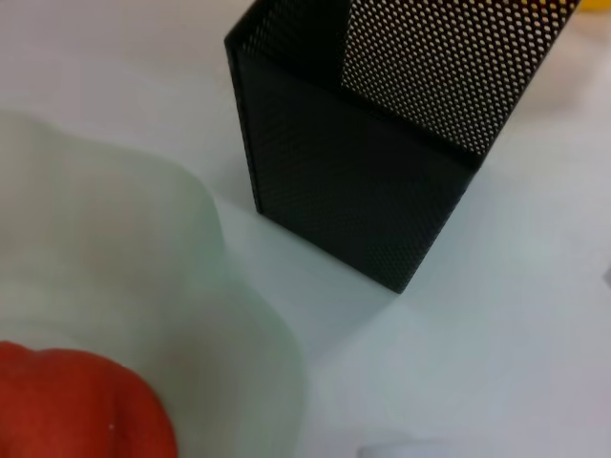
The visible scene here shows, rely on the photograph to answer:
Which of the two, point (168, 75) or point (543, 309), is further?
point (168, 75)

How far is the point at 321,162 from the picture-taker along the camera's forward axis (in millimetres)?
174

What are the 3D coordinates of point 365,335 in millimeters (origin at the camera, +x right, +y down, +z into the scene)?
(27, 42, 236)

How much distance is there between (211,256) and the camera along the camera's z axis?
239 millimetres

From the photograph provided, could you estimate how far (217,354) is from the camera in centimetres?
23.3

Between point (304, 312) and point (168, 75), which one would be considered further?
point (168, 75)

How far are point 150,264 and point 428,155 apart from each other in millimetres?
128

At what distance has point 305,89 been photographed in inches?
5.82

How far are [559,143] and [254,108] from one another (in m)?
0.166

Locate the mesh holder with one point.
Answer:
[362, 173]

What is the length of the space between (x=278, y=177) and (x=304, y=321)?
0.218 feet

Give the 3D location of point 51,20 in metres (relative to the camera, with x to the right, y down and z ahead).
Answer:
(-0.125, -0.106, 0.296)

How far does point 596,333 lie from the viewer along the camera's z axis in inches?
9.30

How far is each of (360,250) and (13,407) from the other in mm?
125

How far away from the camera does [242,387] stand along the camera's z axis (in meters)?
0.228

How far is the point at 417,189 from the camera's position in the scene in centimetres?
15.6

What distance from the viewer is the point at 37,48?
29.0 cm

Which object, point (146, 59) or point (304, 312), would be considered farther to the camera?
point (146, 59)
